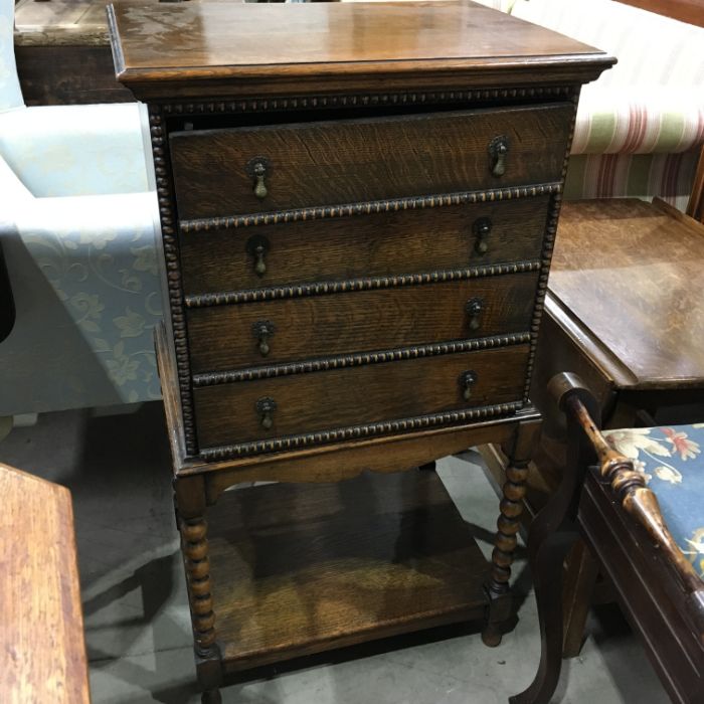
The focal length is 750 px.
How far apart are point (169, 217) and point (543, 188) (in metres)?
0.50

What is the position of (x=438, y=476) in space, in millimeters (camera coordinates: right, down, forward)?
(211, 302, 1830)

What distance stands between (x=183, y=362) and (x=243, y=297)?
12cm

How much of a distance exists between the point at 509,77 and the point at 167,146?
1.40ft

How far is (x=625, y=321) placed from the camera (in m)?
1.35

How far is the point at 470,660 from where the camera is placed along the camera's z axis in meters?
1.50

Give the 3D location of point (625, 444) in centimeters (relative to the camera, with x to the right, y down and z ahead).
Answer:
(41, 14, 112)

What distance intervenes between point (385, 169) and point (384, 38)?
0.19m

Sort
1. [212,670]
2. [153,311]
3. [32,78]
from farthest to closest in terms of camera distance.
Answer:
[32,78], [153,311], [212,670]

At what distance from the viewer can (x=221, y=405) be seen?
1068 mm

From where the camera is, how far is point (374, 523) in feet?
5.32

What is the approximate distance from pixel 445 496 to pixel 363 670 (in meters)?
0.42

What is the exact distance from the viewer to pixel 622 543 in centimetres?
102

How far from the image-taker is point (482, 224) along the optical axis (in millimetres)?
1038

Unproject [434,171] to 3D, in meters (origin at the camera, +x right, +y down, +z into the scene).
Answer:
(0.11, -0.24, 0.98)

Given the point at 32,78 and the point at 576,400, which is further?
the point at 32,78

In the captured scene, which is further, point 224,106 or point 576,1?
point 576,1

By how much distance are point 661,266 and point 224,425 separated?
3.14 ft

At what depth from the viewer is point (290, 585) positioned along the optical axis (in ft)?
4.85

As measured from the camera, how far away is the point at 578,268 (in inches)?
59.5

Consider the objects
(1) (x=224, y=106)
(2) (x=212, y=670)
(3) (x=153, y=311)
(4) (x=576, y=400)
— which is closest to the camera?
(1) (x=224, y=106)

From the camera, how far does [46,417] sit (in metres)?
2.11

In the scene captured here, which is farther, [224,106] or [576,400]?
[576,400]
